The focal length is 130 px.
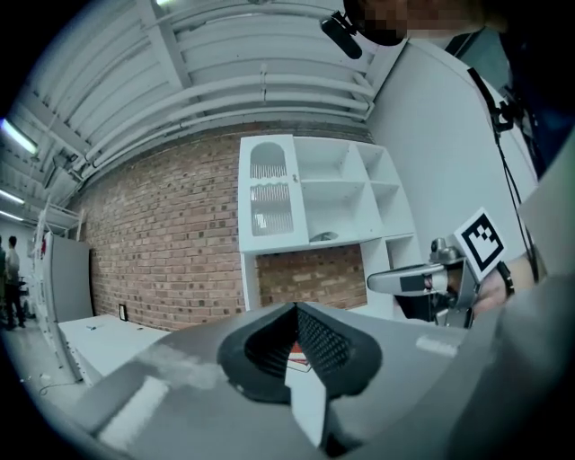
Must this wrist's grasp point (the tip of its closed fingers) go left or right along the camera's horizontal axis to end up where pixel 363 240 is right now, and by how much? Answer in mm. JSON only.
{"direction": "right", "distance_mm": 359}

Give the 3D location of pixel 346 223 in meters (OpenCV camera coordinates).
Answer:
(0.364, -0.061, 0.852)

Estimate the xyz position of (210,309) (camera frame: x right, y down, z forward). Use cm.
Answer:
(-52.5, 50.5, 74.1)

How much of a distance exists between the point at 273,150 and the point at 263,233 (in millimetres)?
457

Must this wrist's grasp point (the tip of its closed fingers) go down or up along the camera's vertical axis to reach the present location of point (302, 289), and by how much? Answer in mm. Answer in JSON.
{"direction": "down", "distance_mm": 311}

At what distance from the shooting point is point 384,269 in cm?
62.0

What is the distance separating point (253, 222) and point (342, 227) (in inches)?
22.25

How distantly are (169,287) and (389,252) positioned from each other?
63.56 inches

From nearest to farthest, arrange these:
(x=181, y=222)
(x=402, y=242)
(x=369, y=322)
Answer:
(x=369, y=322) < (x=402, y=242) < (x=181, y=222)

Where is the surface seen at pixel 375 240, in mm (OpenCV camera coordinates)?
(466, 44, 681)

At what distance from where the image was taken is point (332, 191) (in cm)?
75.7

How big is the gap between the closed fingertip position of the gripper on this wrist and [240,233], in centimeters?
49.2

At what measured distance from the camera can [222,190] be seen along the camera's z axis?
3.000 feet

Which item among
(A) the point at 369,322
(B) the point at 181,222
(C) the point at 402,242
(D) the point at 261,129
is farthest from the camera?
(D) the point at 261,129

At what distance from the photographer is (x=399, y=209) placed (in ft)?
2.42

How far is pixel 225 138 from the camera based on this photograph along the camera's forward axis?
1023 mm

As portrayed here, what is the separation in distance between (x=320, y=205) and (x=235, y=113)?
45.10 inches

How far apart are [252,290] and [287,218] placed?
1.254 ft

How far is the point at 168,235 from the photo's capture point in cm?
81.0

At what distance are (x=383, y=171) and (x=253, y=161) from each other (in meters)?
0.88

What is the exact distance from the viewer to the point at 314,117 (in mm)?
1170

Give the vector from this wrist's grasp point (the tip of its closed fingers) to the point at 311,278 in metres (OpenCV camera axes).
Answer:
(0.122, 0.246, 0.728)

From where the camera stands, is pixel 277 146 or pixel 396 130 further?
pixel 396 130

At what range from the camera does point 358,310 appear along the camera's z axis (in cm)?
73.6

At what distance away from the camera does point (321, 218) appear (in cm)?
84.5

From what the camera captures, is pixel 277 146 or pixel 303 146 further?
pixel 303 146
